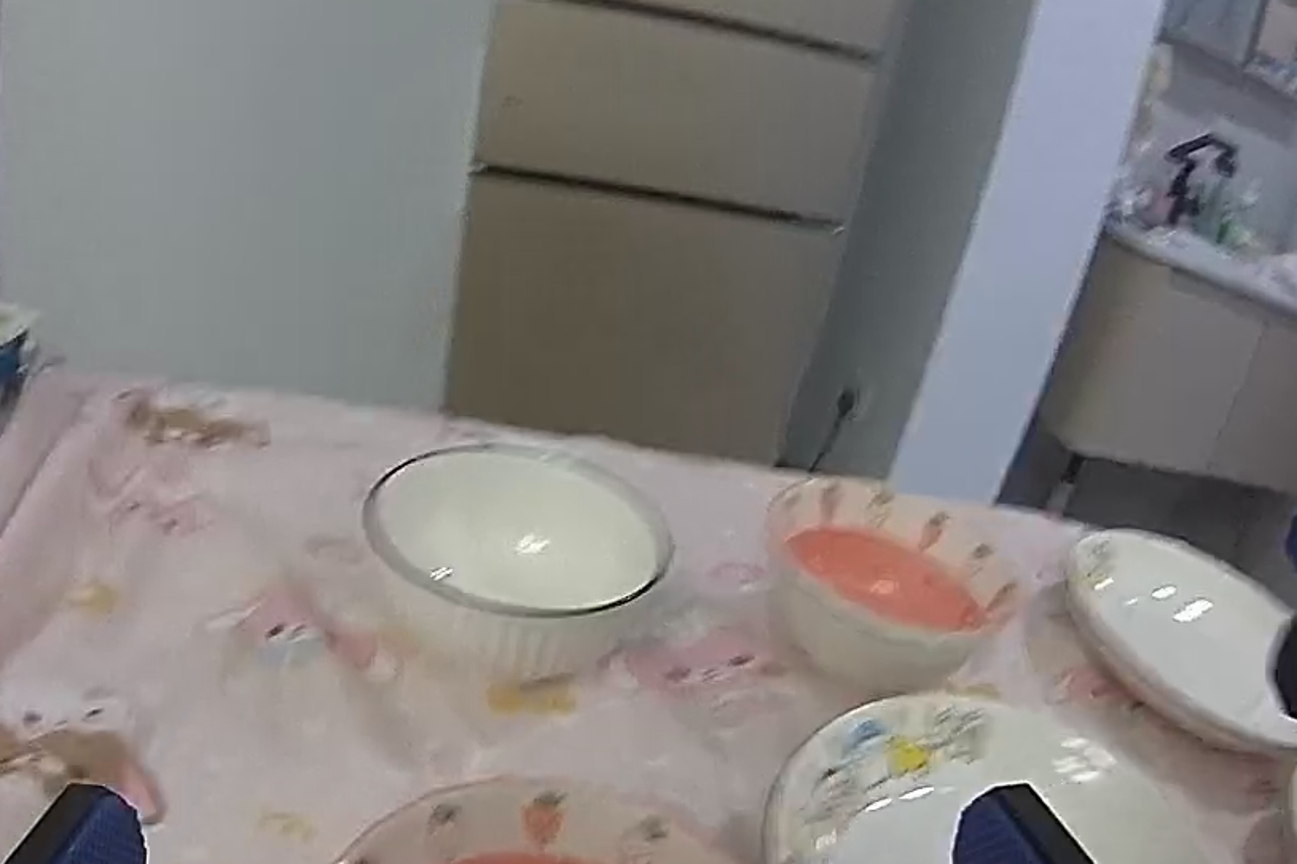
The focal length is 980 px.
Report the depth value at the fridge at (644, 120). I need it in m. It's roughly 1.213 m from the lens.
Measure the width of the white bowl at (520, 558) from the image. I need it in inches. It's about 4.7 in across.
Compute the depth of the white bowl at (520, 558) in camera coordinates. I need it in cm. 41.9 cm or so.
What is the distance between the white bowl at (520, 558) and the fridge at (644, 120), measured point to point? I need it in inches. Roughly 38.0 in in a straight line.
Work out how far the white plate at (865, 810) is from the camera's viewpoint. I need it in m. It's about 0.347 m away.
